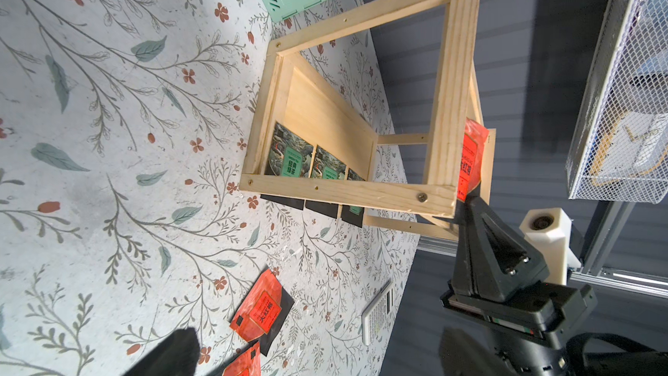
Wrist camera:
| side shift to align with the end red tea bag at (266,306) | Left: 6.7 centimetres. |
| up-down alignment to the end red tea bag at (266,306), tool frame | Down: 19.7 centimetres. |
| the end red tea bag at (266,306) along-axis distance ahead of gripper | 18.7 centimetres. |
